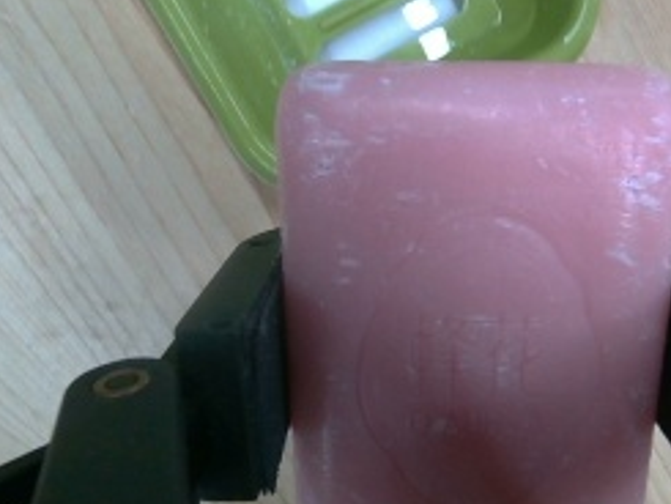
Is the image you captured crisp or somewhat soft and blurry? Somewhat soft and blurry
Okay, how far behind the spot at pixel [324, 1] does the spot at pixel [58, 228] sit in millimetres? 29
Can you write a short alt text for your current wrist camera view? A black gripper holds a pink bar of soap above a wooden surface, with a green dish behind it.
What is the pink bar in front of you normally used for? Washing hands or body
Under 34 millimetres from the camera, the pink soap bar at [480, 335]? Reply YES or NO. NO.
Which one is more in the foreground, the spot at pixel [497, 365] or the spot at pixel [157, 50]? spot at pixel [497, 365]
